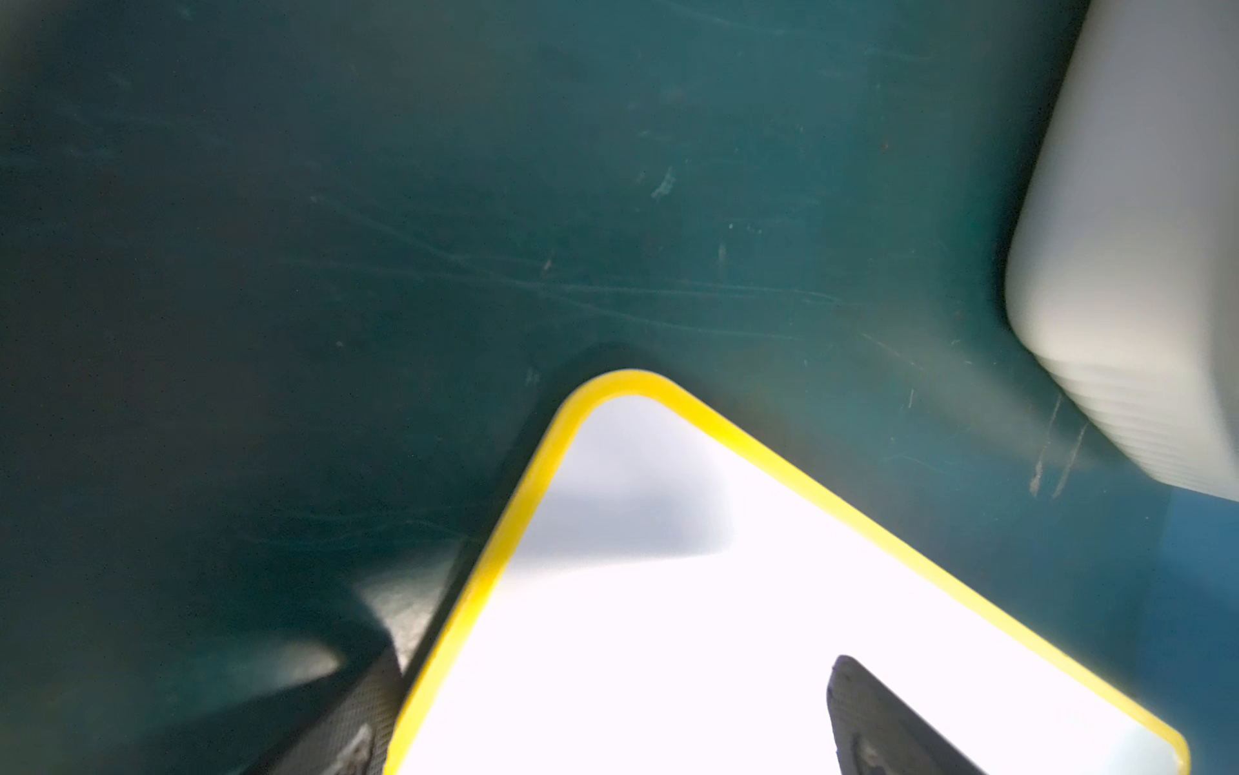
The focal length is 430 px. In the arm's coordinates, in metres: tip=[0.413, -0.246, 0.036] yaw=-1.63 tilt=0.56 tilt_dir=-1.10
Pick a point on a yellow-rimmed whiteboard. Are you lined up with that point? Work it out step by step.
Yellow-rimmed whiteboard: pixel (677, 582)
Spot straight below the gripper: (582, 616)
Offset right in the image: about 0.029 m
Offset up in the image: about 0.002 m
Image right, in the arm's axes = (cos(yaw), sin(yaw)) = (cos(-1.63), sin(-1.63)) = (-0.059, -0.998)
Image up, in the arm's axes = (-sin(yaw), cos(yaw)) = (0.998, -0.059)
Move = offset right * image right + offset up * image up = 0.029 * (-0.059, -0.998) + 0.002 * (0.998, -0.059) = (0.000, -0.029) m
New position = tip + move = (0.413, -0.246) + (0.000, -0.029) = (0.413, -0.275) m
Distance to move = sqrt(0.000^2 + (-0.029)^2) = 0.029 m
Lined up (within 0.02 m)? 0.029 >= 0.02, so no
